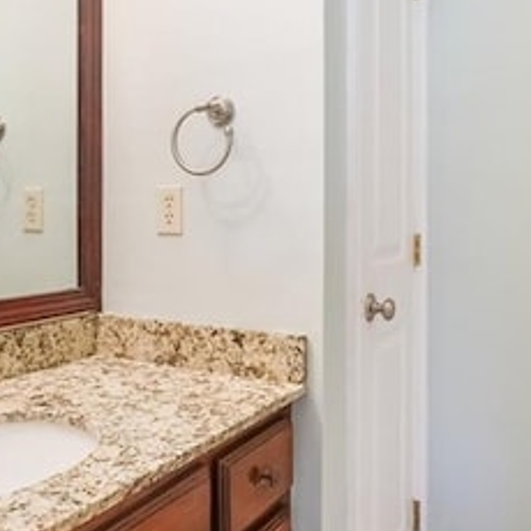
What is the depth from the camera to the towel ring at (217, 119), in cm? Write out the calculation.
Opposite edges: (210, 98), (210, 176)
Physical span across the view ~ 17.0 cm
Span in the image = 176 - 98 = 78 px
Focal length ~ 650 px
Distance from the camera = focal length * physical span / span in the image = 650 * 17.0 / 78 = 141.7 cm
